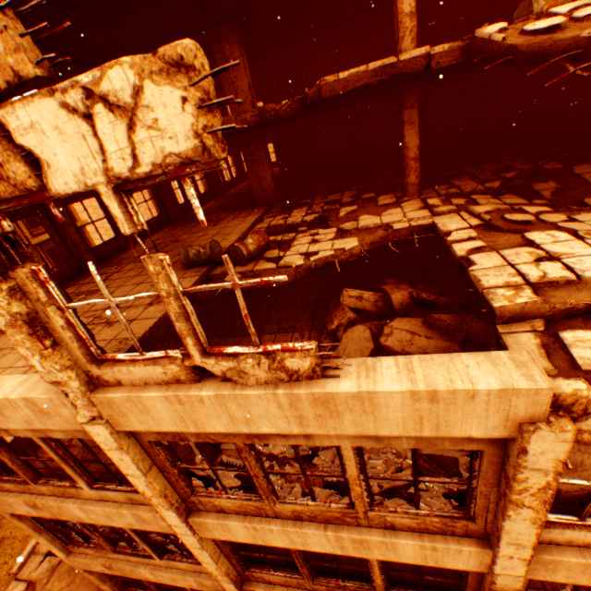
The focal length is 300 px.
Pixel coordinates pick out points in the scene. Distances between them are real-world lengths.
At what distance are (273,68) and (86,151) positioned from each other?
1509 cm

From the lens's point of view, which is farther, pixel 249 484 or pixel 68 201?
pixel 68 201

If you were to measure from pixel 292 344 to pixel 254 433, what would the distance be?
1.49 meters

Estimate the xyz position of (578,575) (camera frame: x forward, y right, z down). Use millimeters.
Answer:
(3768, 3609, 3573)

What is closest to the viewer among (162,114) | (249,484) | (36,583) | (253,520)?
(162,114)

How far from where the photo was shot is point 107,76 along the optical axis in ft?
6.34

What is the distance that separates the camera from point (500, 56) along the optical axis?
449 centimetres

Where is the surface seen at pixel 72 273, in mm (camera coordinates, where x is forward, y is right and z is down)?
(8695, -6562, -639)

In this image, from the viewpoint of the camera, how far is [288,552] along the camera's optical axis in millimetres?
6840

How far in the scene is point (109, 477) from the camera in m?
6.14

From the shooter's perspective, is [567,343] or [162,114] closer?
[162,114]

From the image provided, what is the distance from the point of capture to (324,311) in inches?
384

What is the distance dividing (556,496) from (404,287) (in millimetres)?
4538

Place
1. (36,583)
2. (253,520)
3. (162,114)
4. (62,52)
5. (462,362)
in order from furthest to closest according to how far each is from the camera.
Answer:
1. (36,583)
2. (62,52)
3. (253,520)
4. (462,362)
5. (162,114)

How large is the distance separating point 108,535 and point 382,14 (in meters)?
19.8

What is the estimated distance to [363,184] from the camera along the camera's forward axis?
11281mm

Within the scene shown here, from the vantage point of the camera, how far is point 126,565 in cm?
730

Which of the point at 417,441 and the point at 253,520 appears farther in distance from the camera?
the point at 253,520

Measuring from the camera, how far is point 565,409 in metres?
2.65

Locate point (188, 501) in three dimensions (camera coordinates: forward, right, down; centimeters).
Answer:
(500, -180, 349)

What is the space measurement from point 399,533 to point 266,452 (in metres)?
2.33

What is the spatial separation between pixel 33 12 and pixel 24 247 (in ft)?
22.8

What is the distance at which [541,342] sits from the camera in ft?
11.2
